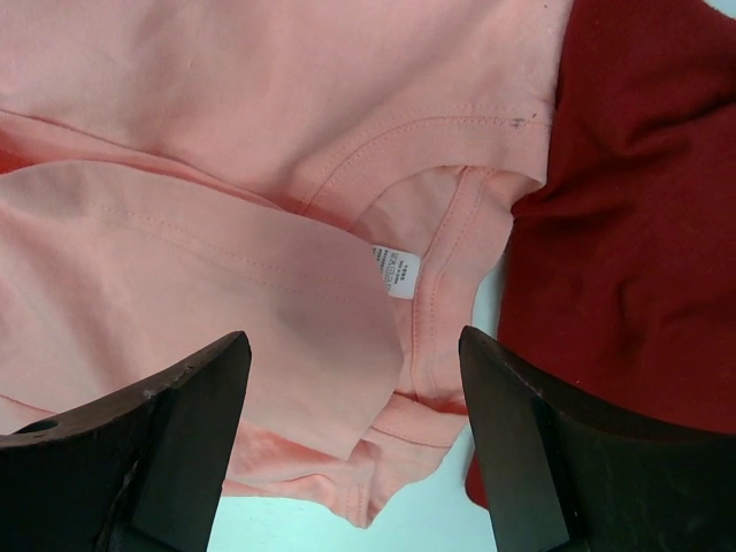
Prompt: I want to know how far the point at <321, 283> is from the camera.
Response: 178 millimetres

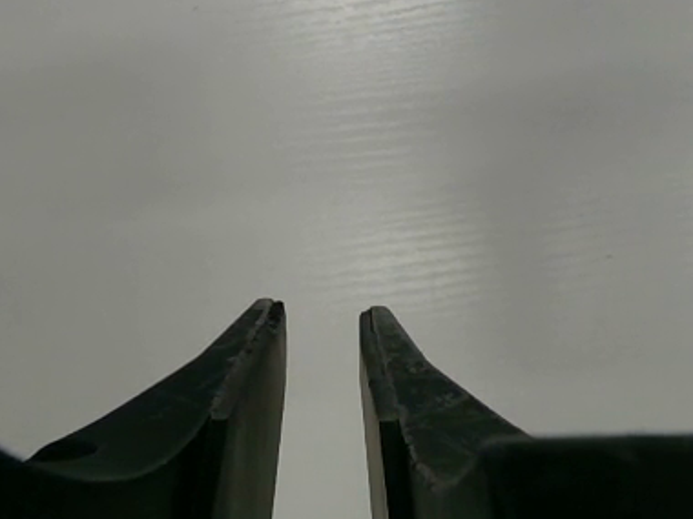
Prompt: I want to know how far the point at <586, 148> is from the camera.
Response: 227 millimetres

